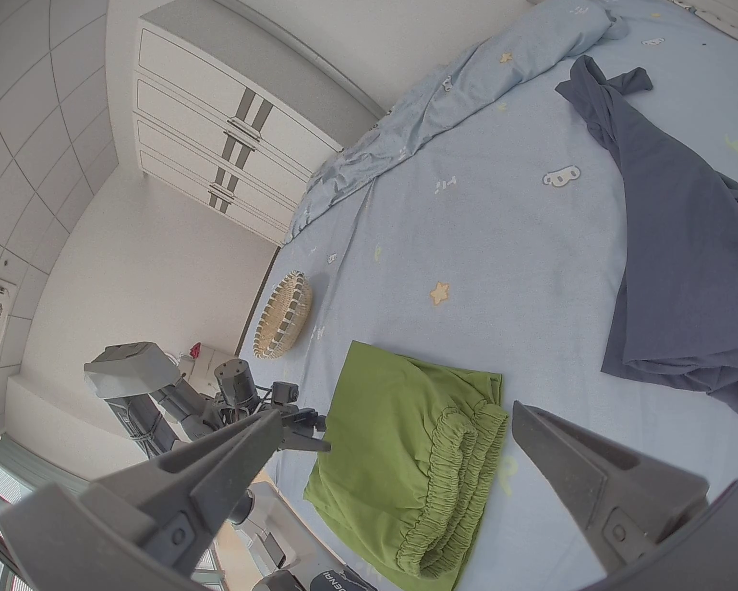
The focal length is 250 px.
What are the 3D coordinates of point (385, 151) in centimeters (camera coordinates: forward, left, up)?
(69.9, -4.5, 44.1)

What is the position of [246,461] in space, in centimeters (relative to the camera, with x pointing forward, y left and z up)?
(6.5, 3.9, -5.1)

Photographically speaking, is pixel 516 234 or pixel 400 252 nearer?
pixel 516 234

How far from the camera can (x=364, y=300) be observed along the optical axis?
1.638 ft

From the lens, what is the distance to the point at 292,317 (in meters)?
0.59

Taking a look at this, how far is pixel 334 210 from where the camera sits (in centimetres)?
93.7

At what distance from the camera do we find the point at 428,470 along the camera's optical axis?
8.28 inches

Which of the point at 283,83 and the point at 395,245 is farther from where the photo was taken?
the point at 283,83

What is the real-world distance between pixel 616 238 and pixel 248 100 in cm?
165.5

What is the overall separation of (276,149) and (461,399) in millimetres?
1711

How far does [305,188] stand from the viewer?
1703mm

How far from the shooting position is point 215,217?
3.17 m

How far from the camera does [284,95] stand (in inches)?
42.97

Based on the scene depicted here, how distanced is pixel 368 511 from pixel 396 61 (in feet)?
6.14

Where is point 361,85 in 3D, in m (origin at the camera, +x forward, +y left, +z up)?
(1.337, 0.073, 1.373)

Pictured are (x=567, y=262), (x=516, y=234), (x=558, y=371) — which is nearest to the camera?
(x=558, y=371)

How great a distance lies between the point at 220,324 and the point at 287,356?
3092 millimetres

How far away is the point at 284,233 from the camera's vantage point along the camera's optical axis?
2.37 meters

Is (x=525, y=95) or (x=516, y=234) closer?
(x=516, y=234)

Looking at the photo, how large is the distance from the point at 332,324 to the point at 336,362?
0.10 m

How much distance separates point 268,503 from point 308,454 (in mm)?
169

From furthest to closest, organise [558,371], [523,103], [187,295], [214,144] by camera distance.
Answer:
[187,295] → [214,144] → [523,103] → [558,371]

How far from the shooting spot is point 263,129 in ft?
4.18
